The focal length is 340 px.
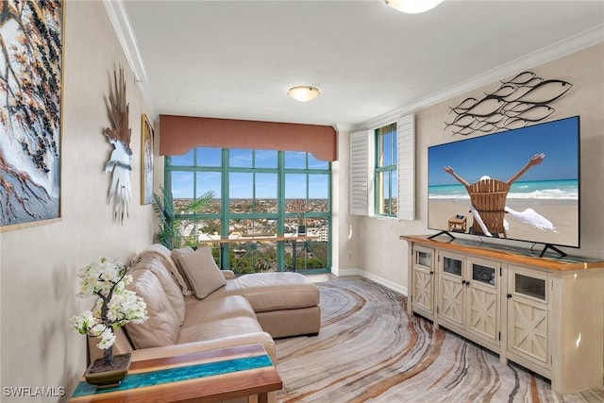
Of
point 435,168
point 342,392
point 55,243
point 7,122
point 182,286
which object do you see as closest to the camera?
point 7,122

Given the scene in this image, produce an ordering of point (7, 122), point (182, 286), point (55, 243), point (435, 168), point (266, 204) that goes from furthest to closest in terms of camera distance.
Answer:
point (266, 204)
point (435, 168)
point (182, 286)
point (55, 243)
point (7, 122)

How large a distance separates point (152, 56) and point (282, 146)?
105 inches

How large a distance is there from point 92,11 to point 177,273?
6.61 feet

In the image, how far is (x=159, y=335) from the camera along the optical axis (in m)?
1.81

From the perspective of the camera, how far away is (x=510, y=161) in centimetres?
280

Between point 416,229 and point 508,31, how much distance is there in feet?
8.02

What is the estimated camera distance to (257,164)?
217 inches

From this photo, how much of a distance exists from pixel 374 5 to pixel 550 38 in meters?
1.44

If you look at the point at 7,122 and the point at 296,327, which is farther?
the point at 296,327

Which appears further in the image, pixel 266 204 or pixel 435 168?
pixel 266 204

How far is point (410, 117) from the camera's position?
14.1 feet

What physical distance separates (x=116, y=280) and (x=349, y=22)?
204cm

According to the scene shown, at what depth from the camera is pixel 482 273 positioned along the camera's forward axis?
2785mm

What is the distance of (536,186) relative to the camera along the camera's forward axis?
8.48 feet

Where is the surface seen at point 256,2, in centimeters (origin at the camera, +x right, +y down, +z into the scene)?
(-27, -119, 202)

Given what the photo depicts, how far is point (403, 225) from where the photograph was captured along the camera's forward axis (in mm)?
4566

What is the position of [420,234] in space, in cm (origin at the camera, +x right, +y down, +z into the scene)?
(145, 40, 416)

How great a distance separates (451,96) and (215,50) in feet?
8.24

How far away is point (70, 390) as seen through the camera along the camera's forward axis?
1.43 m

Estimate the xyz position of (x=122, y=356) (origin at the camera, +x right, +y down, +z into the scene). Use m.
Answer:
(-0.73, 0.63, 1.38)

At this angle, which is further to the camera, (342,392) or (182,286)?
(182,286)

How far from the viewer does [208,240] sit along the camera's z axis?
514 centimetres
